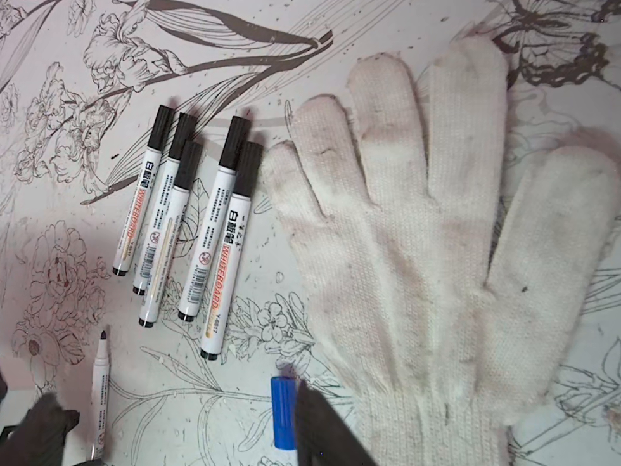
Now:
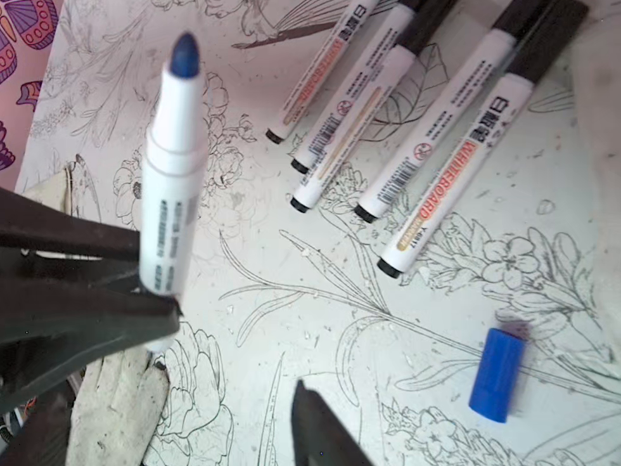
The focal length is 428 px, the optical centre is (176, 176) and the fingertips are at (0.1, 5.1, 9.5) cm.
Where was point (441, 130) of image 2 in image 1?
[211, 240]
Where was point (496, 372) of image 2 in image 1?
[281, 411]
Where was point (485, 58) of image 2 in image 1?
[219, 186]
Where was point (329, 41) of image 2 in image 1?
[136, 190]
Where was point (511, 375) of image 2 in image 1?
[289, 409]
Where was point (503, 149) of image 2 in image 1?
[249, 243]
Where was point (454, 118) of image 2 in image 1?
[215, 229]
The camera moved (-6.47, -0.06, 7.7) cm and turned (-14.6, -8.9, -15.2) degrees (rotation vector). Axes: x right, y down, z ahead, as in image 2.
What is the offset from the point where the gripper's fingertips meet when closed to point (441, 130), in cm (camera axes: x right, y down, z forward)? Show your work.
Same point in image 1: (211, 240)
Lens distortion: small
Corrected for the turn = (211, 240) rotated by (14.6, 8.9, 15.2) degrees = (274, 148)
Disparity in x = 274 - 441 = -167 px
Pixels from centre = 274 - 176 = 98 px
Depth = (focal length · move right - pixels from centre · move ahead) / disparity = (428 · (-6.47) - 98 · 7.7) / (-167) = (-2769.16 - 754.6) / (-167) = -3523.76 / (-167) = 21.1 cm
Right of the camera ≈ 13.1 cm
Down from the camera ≈ -2.1 cm
From the fingertips = (right, down, depth) - fingertips = (13.1, -2.1, 21.1) - (0.1, 5.1, 9.5) = (13.0, -7.2, 11.6) cm
Would the fingertips close on that exact spot? no
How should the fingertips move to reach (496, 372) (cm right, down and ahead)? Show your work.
Same point in image 1: (281, 411)
Lens distortion: small
Corrected for the turn = (281, 411) rotated by (14.6, 8.9, 15.2) degrees = (290, 317)
Disparity in x = 290 - 496 = -206 px
Pixels from centre = 290 - 176 = 114 px
Depth = (focal length · move right - pixels from centre · move ahead) / disparity = (428 · (-6.47) - 114 · 7.7) / (-206) = (-2769.16 - 877.8) / (-206) = -3646.96 / (-206) = 17.7 cm
Right of the camera ≈ 13.3 cm
Down from the camera ≈ 7.6 cm
From the fingertips = (right, down, depth) - fingertips = (13.3, 7.6, 17.7) - (0.1, 5.1, 9.5) = (13.2, 2.5, 8.2) cm
Would the fingertips close on that exact spot? no
